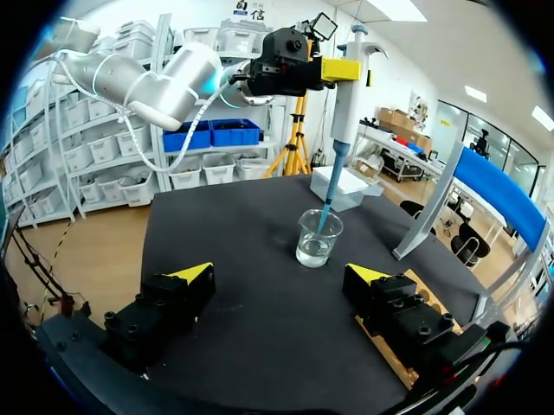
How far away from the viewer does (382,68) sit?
220.4 cm

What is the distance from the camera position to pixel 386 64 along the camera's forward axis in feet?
7.121

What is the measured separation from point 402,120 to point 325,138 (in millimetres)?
1647

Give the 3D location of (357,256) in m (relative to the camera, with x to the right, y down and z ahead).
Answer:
(0.149, 0.107, 0.325)

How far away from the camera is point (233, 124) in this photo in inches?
71.13

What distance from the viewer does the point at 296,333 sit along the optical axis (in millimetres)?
197

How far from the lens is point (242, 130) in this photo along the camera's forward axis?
4.691 feet

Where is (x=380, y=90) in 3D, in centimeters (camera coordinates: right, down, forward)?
(178.1, -199.4, 245.7)

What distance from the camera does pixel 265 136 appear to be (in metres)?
1.753

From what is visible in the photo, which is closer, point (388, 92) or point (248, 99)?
point (248, 99)

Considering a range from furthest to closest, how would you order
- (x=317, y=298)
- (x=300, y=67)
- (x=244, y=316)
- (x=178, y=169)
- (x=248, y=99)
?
(x=178, y=169) > (x=248, y=99) > (x=317, y=298) > (x=244, y=316) > (x=300, y=67)

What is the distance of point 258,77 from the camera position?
18.0 centimetres

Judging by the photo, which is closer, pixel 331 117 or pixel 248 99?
pixel 248 99

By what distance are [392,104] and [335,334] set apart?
392.8 centimetres

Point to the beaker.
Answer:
(319, 238)

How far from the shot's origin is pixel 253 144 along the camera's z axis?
1.557 m

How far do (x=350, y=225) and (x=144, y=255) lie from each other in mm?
439

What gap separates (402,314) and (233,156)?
2.107 m
